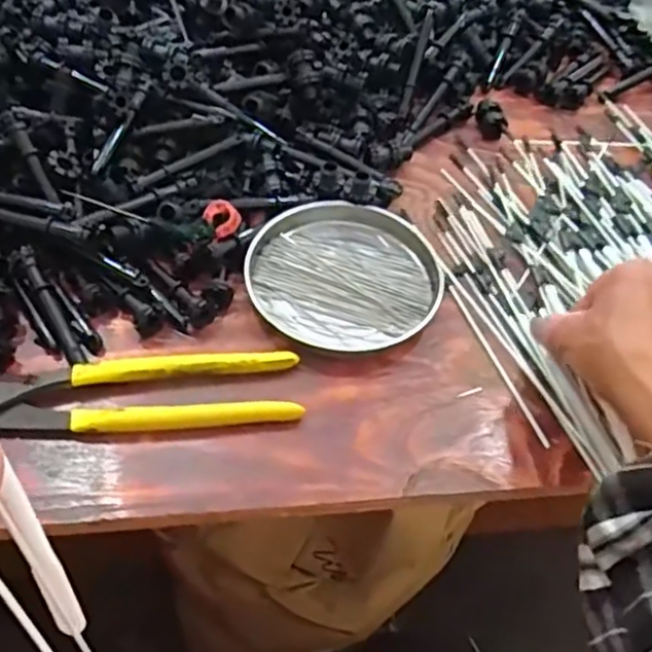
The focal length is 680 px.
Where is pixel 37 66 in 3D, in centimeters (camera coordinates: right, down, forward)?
(-22.2, -20.0, 52.6)

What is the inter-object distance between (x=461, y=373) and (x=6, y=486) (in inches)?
11.00

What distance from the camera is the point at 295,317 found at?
1.530 ft

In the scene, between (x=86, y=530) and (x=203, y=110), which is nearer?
(x=86, y=530)

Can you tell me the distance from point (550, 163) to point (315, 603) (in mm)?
650

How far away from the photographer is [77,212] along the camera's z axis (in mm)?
474

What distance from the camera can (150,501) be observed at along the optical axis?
0.385 m

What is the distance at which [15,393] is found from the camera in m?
0.409

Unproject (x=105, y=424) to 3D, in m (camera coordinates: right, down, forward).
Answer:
(-0.128, 0.057, 0.398)

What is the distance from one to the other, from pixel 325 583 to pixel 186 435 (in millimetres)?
583

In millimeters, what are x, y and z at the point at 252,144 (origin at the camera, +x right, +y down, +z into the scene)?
(-57, -140, 526)

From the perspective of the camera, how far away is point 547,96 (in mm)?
631

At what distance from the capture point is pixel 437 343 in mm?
461

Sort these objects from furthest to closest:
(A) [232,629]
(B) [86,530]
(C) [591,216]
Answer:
1. (A) [232,629]
2. (C) [591,216]
3. (B) [86,530]

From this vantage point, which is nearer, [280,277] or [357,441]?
[357,441]

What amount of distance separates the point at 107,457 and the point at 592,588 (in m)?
0.267

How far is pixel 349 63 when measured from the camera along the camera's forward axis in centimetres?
57.1

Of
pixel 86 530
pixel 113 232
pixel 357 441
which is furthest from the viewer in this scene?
pixel 113 232

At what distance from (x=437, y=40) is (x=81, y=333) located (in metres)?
0.421

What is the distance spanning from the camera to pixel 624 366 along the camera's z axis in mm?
352

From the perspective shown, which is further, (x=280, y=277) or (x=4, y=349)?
(x=280, y=277)

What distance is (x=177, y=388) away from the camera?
0.429 metres

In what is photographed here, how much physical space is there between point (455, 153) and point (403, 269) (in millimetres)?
147
